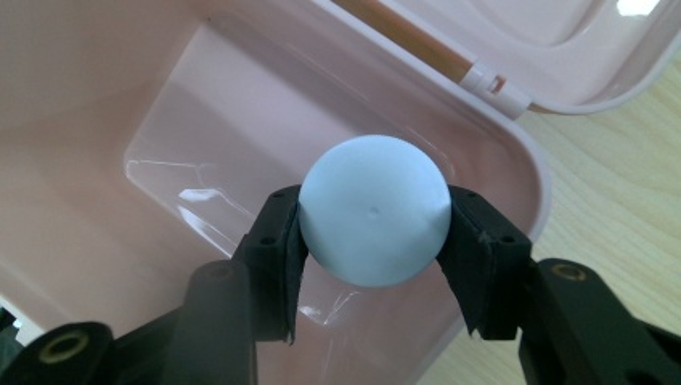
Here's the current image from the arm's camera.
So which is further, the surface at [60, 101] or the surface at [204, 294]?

The surface at [60, 101].

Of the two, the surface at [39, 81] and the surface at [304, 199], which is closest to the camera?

The surface at [304, 199].

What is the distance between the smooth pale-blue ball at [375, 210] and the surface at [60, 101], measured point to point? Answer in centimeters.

About 20.1 cm.

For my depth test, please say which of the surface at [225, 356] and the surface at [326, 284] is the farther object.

The surface at [326, 284].

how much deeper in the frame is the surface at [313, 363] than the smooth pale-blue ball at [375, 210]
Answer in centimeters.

About 16.5 cm.

